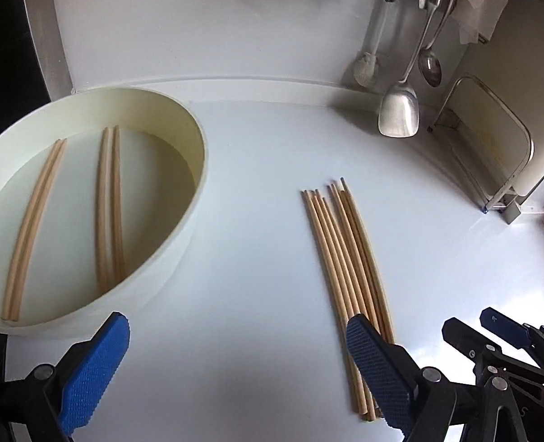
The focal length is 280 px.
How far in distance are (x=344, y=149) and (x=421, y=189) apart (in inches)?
5.06

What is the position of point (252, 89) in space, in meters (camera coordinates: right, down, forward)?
(-0.025, -0.208, 0.401)

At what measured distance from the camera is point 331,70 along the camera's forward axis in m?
0.409

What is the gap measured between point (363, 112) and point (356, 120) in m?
0.041

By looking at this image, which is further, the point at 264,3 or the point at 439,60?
the point at 439,60

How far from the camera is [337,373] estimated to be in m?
0.204

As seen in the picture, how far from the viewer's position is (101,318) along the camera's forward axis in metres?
0.143

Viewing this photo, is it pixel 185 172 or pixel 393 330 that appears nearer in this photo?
pixel 393 330

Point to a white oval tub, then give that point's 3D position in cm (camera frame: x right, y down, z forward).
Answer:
(189, 135), at (-7.8, -8.4, 25.1)

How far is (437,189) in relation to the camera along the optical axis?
379mm

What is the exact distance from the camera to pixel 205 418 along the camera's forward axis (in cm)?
16.4

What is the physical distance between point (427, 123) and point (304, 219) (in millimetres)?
415

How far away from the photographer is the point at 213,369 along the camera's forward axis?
18.9 cm

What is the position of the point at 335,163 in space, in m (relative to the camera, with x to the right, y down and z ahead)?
(0.085, -0.076, 0.357)

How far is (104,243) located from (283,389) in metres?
0.191

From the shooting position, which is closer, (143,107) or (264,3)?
(143,107)

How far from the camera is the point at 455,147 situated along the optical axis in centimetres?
43.7

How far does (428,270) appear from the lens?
28.4 centimetres
